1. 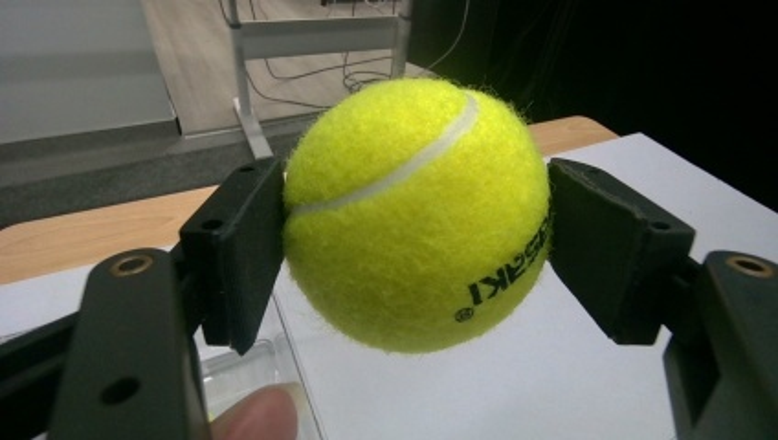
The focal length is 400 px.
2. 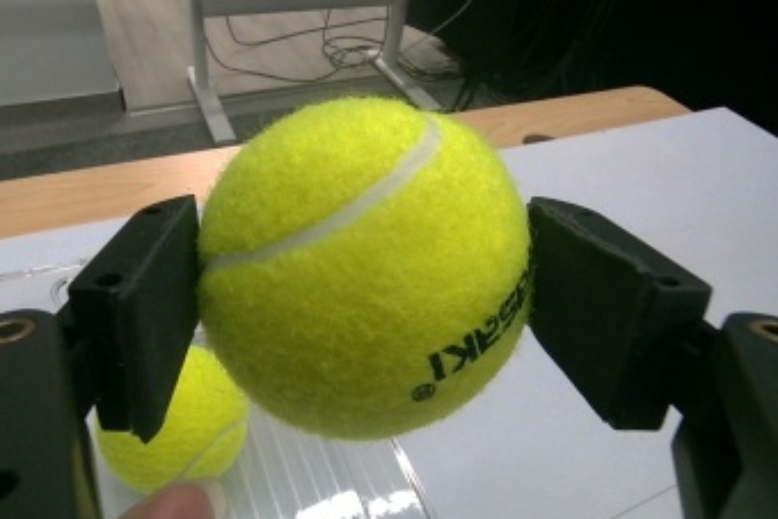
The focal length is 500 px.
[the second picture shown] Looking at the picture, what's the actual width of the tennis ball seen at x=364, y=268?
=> 5.3 cm
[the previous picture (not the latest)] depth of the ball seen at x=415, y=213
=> 6.8 cm
